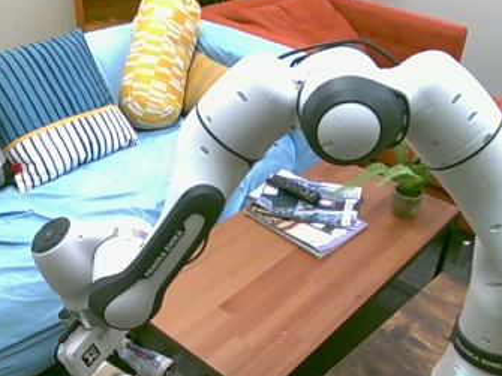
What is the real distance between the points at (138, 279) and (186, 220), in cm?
10.5
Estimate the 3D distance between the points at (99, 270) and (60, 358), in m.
0.196
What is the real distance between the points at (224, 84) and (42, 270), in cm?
37.6
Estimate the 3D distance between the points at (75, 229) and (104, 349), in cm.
23.8
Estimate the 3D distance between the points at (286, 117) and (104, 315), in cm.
36.0
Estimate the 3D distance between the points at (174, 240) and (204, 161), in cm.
10.9
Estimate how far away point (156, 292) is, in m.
0.807
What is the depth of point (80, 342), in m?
0.937
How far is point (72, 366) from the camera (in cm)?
93.7
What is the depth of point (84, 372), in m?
0.959
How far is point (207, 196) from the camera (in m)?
0.751
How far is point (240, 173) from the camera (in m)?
0.777
